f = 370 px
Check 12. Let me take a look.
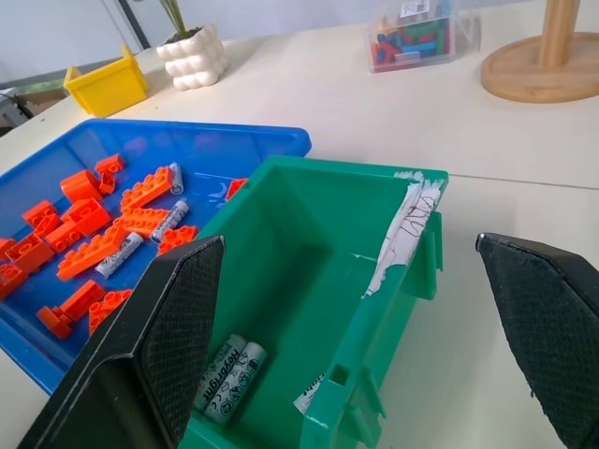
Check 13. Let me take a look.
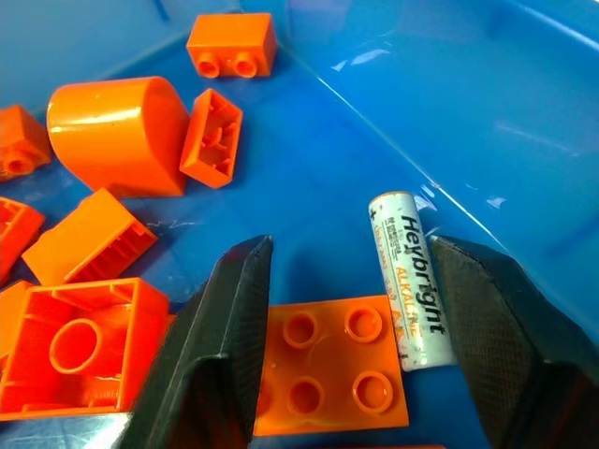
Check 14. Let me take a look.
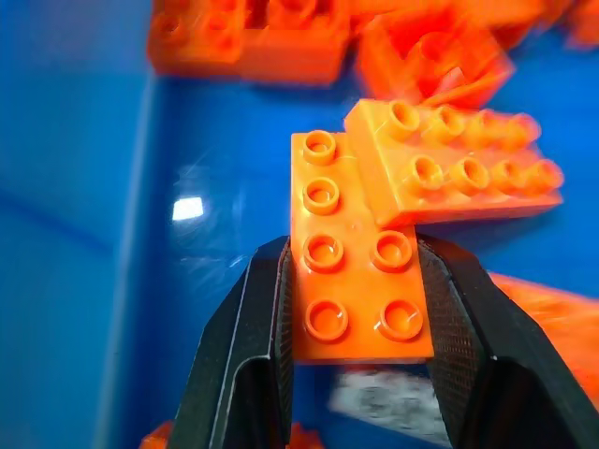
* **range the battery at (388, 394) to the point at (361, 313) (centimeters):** 2
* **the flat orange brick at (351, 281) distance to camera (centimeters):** 9
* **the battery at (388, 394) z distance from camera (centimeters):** 9
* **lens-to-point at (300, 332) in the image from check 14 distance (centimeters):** 8
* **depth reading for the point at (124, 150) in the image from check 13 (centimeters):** 11
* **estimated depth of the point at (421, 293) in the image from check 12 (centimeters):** 20
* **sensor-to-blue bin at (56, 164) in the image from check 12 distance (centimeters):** 46
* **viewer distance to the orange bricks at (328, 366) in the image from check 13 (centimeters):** 9
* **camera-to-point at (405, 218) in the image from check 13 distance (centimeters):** 11
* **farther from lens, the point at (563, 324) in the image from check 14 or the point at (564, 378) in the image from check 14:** point at (563, 324) in the image from check 14
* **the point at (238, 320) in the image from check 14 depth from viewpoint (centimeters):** 7
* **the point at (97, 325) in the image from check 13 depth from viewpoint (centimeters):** 10
